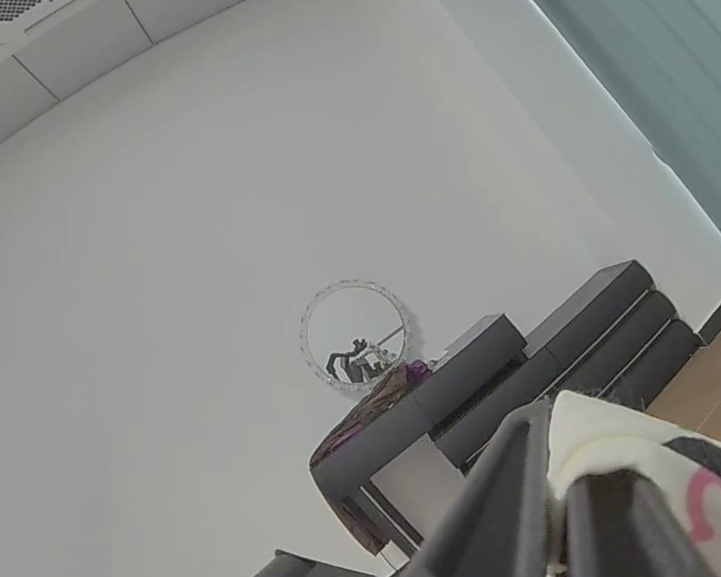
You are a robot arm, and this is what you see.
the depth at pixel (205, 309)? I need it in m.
around 2.369 meters
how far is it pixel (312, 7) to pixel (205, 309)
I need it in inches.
around 65.9 inches
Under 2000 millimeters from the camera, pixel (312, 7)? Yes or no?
no
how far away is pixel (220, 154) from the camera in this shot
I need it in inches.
around 95.6 inches
